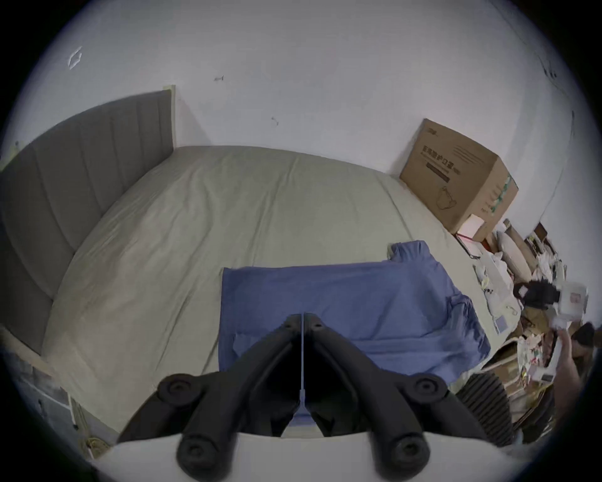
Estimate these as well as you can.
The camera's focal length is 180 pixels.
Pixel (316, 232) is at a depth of 464 mm.
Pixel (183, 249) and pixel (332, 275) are 330 mm apart.
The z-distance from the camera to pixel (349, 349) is 68 mm.
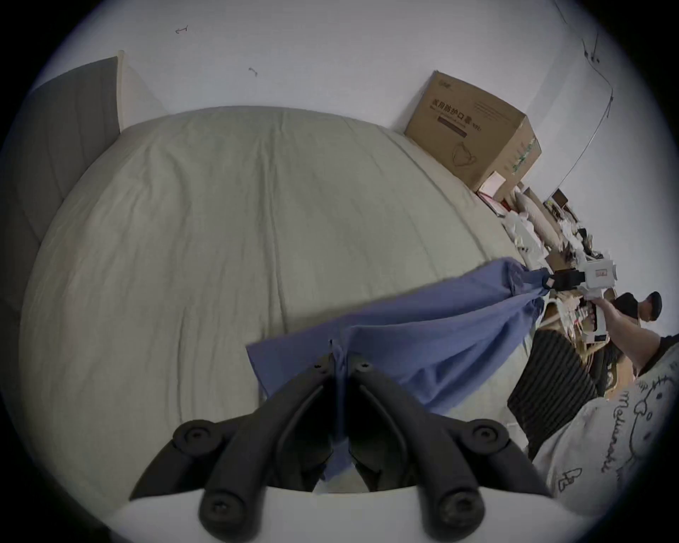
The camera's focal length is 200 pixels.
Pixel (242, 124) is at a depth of 446 mm.
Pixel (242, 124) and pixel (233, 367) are 633 mm apart.
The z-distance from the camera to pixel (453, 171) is 835 mm.
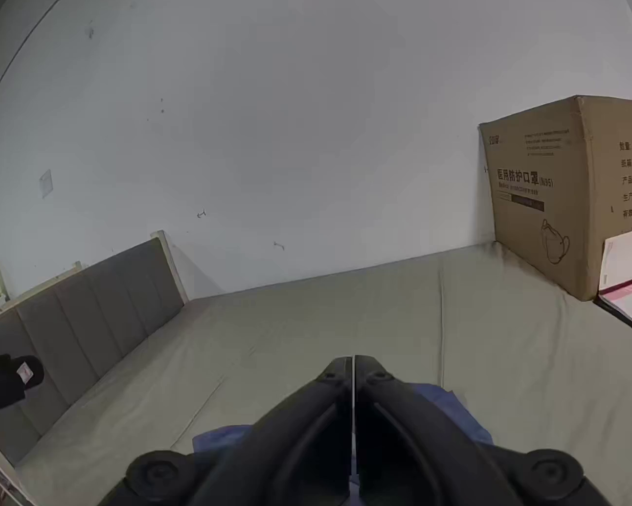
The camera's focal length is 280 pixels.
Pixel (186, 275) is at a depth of 1327 mm.
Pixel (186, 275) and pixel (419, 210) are 1148 mm apart.
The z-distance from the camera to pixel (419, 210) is 1051 mm.
